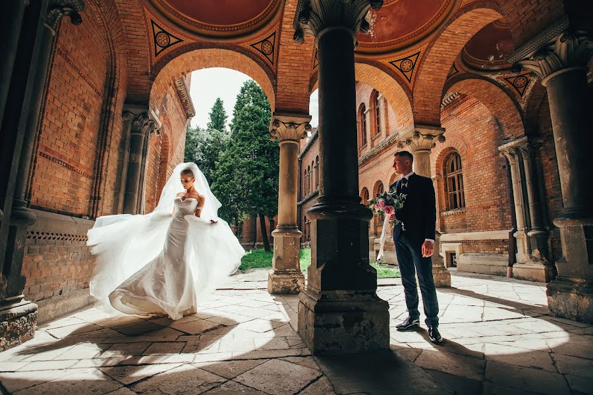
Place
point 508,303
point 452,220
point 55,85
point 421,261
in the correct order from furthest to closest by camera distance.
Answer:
point 452,220 → point 508,303 → point 55,85 → point 421,261

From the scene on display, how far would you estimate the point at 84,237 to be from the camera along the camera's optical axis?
4688mm

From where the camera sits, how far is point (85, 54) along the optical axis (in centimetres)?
468

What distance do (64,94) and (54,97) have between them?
0.23m

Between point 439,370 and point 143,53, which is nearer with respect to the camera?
point 439,370

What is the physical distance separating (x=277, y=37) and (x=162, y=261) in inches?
212

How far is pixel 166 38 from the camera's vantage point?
629 cm

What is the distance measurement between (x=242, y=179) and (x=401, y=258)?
17.9 m

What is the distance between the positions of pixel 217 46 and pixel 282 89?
5.82 ft

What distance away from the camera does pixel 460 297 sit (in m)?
5.28

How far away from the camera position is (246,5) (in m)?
6.30

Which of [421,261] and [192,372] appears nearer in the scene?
[192,372]

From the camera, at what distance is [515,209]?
8.59m

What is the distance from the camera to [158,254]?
3852mm

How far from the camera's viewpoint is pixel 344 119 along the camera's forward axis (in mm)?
2926

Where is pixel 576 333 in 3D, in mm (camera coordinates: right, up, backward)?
(2943, -1431, -3082)

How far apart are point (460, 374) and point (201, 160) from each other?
82.3 feet

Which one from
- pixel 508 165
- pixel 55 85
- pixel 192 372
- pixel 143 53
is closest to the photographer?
pixel 192 372

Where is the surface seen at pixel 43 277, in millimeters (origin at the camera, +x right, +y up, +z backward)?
(-3295, -1044, -3820)

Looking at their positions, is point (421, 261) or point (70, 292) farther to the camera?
point (70, 292)

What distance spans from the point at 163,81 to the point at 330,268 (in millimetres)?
6106

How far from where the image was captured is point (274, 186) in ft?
67.7

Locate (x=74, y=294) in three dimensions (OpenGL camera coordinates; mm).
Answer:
(-3365, -1471, -4434)
